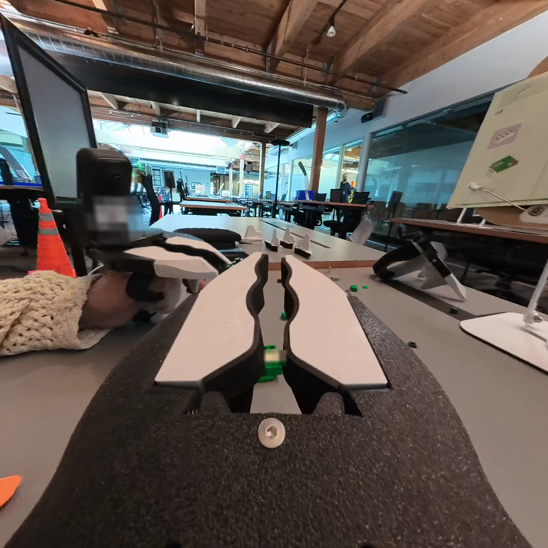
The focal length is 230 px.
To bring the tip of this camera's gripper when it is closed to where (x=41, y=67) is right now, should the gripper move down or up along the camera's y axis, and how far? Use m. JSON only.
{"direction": "up", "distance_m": 0.406}

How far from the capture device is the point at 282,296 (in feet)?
1.31

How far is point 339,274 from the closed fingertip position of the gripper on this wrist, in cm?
42.5

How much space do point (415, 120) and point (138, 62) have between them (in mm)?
4825

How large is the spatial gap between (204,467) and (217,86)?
5683 mm

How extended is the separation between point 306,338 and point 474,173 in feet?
1.41

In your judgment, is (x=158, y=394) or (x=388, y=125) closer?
(x=158, y=394)

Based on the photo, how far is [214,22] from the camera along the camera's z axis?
11.854ft

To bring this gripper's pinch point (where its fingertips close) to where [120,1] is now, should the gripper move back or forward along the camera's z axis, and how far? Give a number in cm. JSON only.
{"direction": "forward", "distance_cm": 312.5}

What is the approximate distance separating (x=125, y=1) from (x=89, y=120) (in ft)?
15.27

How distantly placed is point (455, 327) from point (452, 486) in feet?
1.22

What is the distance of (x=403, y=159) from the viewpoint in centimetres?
466.2

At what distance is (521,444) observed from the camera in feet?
0.56

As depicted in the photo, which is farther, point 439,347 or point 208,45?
point 208,45

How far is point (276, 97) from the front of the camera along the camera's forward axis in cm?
430.5

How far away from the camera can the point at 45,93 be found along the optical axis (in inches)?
18.44

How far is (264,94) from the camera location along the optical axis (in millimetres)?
4225

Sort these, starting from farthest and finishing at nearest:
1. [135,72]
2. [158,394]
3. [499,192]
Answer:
[135,72] → [499,192] → [158,394]

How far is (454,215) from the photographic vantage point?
3.79 meters

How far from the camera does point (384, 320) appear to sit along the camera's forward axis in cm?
34.0

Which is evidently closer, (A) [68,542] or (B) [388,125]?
(A) [68,542]

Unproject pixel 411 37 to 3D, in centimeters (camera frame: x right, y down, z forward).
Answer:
(223.1, -382.7, 371.6)

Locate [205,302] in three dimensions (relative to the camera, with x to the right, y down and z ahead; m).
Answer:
(-0.027, 0.011, 0.090)

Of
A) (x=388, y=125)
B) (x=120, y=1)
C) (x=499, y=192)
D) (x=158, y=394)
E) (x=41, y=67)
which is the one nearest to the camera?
(x=158, y=394)

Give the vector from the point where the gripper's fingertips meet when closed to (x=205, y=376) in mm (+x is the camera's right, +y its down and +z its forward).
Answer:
(-19, 38, -79)

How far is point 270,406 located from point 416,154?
18.125 feet

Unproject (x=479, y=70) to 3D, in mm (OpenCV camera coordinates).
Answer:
(2923, -2894, 3268)
